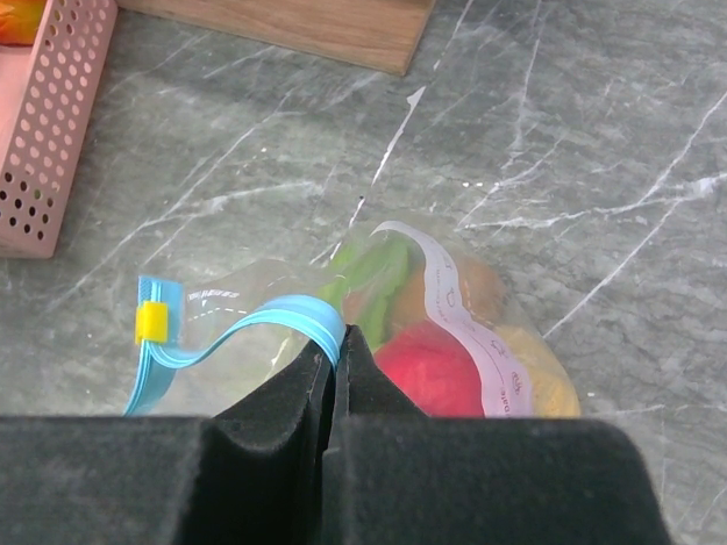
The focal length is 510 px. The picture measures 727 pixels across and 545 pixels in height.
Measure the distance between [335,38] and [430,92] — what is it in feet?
0.329

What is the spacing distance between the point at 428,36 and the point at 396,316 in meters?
0.261

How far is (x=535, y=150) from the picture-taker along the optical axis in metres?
0.402

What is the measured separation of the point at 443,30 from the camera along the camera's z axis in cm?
44.5

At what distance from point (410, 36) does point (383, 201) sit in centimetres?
15.2

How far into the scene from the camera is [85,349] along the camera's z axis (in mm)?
402

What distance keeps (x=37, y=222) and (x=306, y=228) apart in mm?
218

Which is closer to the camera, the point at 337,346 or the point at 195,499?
the point at 195,499

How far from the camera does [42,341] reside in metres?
0.408

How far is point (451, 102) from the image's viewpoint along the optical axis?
423 millimetres

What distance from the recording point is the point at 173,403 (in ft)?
1.221

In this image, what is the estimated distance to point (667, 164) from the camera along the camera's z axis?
15.18 inches

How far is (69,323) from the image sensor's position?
41.0cm

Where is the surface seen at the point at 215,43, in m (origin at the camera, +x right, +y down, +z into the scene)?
(-0.140, -0.216, 0.472)

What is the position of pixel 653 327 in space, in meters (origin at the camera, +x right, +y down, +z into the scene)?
(0.203, 0.038, 0.353)

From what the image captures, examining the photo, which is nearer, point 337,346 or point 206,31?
point 337,346

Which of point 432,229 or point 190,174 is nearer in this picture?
point 432,229

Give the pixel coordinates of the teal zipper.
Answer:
(294, 309)
